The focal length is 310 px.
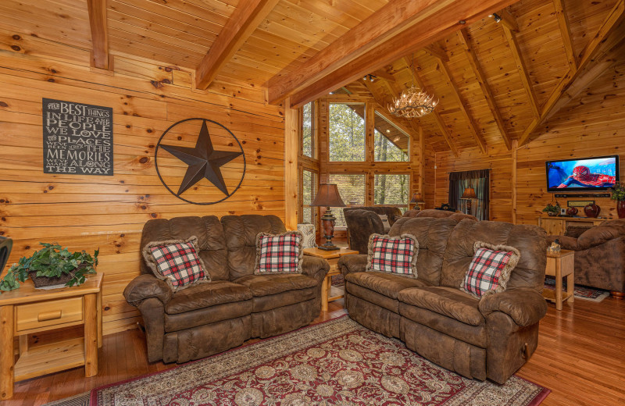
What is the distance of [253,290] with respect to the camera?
2.69 metres

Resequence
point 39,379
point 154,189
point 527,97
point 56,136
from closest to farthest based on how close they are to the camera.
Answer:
1. point 39,379
2. point 56,136
3. point 154,189
4. point 527,97

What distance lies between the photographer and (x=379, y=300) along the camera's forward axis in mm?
2787

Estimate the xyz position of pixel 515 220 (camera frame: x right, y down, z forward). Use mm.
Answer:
(4803, 416, 7391)

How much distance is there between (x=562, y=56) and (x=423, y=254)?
16.5 ft

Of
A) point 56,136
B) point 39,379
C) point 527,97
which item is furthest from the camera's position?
point 527,97

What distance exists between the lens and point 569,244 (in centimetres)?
402

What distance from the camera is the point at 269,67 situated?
3389mm

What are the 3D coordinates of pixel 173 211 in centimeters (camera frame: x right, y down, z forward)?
(-148, 10, 331)

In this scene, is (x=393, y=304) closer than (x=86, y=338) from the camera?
No

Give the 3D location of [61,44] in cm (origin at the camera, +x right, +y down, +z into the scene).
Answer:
(-217, -137, 270)

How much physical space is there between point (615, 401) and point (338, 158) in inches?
284

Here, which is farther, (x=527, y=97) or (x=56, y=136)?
(x=527, y=97)

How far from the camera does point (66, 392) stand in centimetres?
202

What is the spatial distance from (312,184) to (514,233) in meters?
5.94

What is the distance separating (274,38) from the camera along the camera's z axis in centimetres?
280

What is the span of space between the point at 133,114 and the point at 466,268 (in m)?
3.44

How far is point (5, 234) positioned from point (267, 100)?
2.89m

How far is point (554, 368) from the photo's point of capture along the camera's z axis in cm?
228

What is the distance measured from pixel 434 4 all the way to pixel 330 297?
3.07 metres

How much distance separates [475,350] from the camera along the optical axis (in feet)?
6.86

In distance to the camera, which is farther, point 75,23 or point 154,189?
point 154,189

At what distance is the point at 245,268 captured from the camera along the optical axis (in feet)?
10.5
